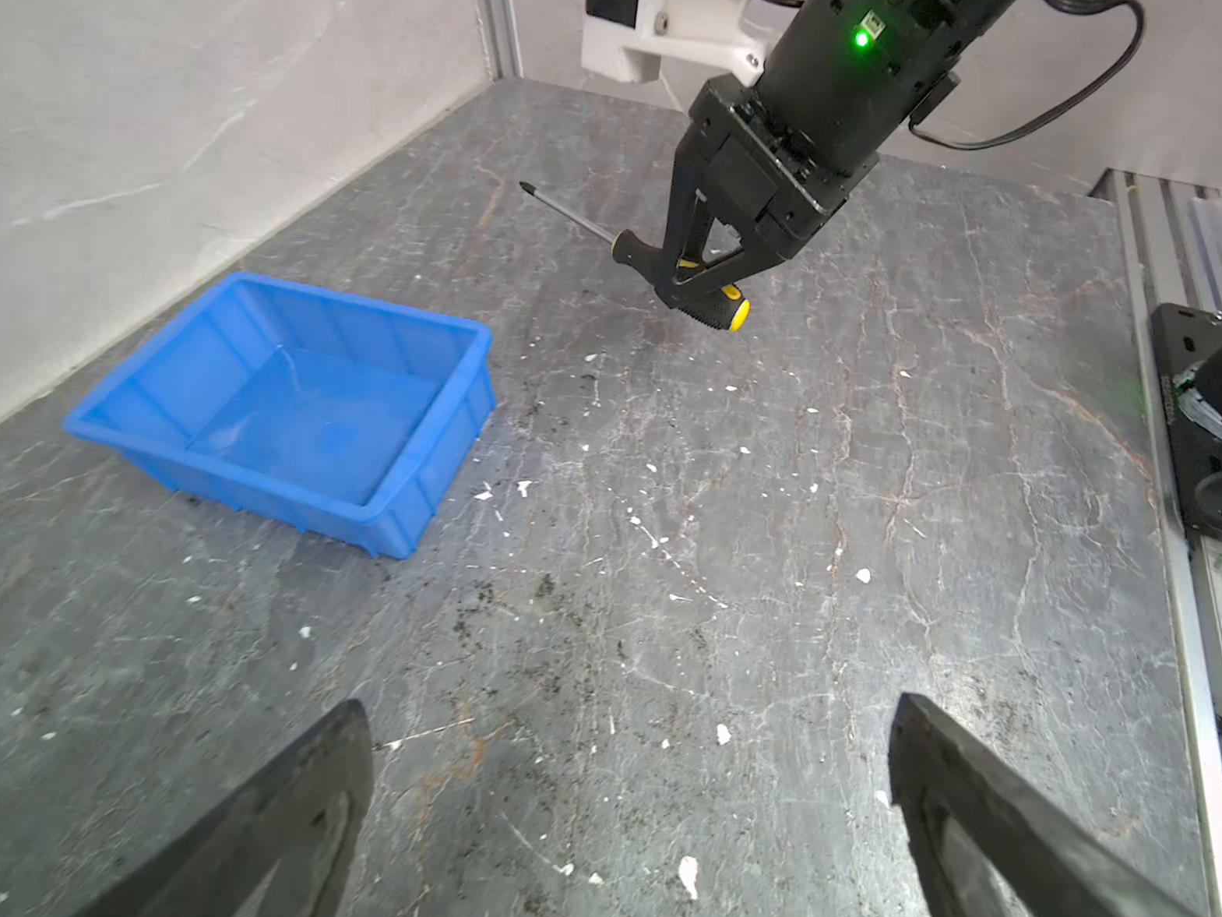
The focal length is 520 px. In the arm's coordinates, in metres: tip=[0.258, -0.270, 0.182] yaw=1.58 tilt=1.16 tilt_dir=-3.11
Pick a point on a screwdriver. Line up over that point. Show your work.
Screwdriver: at (723, 308)
Where the gripper would land: (649, 840)
Offset right in the picture ~ 0.048 m
Offset up in the picture ~ 0.203 m
Picture right, in the arm's axes = (cos(yaw), sin(yaw)) = (cos(1.58), sin(1.58)) = (-0.009, 1.000)
Picture up, in the arm's axes = (-sin(yaw), cos(yaw)) = (-1.000, -0.009)
Move = offset right * picture right + offset up * picture up = 0.048 * (-0.009, 1.000) + 0.203 * (-1.000, -0.009) = (-0.203, 0.046) m
Target = tip + move = (0.258, -0.270) + (-0.203, 0.046) = (0.055, -0.224) m
Distance to move = sqrt((-0.203)**2 + 0.046**2) = 0.208 m
Lined up already (within 0.02 m)? 0.208 >= 0.02, so no
